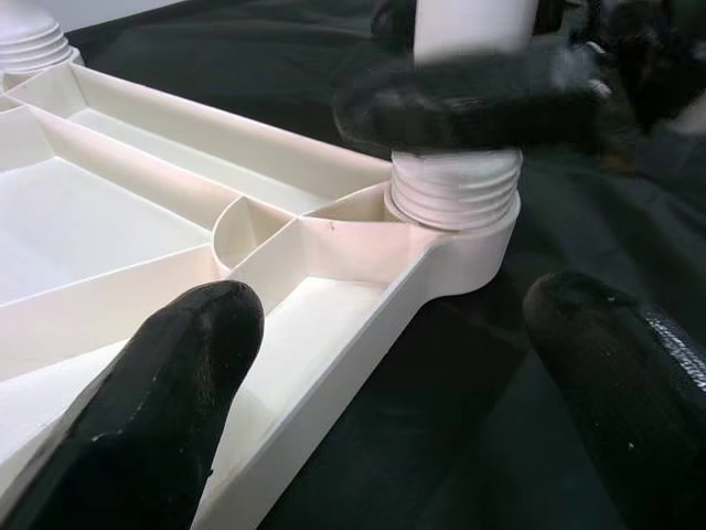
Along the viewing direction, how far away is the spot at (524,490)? 13 cm.
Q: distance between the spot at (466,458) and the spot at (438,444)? 1 cm.
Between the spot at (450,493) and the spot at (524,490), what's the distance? 2 cm.
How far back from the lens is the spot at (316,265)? 20 cm.
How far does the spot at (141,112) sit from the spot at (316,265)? 19 cm.
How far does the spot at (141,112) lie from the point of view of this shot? 30 cm.
